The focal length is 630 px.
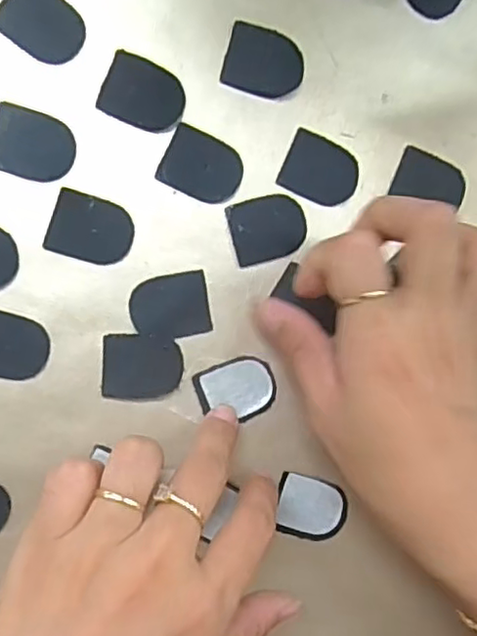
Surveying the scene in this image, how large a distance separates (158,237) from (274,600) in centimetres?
15.6

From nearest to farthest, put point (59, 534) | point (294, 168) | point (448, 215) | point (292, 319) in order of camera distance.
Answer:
point (59, 534) → point (448, 215) → point (292, 319) → point (294, 168)

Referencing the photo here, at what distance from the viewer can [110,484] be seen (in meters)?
0.207

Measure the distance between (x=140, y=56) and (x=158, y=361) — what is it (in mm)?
130

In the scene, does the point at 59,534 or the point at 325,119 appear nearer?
the point at 59,534

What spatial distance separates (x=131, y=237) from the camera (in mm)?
272

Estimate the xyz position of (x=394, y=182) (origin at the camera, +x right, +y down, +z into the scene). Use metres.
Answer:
(0.071, -0.062, 0.291)

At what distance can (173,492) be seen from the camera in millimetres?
213

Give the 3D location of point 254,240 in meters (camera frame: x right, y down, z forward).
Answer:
(0.007, -0.034, 0.278)

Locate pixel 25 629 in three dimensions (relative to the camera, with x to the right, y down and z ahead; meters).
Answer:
(-0.066, 0.096, 0.188)

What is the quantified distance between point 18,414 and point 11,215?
0.083m

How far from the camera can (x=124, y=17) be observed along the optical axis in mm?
273

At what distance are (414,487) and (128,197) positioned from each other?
0.544 ft

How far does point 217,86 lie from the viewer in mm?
278

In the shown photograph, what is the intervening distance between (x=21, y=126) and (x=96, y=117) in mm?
31

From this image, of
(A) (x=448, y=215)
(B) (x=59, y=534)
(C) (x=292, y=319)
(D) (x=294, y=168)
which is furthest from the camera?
(D) (x=294, y=168)

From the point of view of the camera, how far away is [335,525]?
28.1 centimetres

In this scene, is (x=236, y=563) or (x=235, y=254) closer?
(x=236, y=563)

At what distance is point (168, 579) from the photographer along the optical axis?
0.640 feet

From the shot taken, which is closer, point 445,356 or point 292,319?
point 445,356

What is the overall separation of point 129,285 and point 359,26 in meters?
0.156

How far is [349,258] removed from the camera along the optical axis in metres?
0.228

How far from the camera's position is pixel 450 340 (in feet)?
0.756
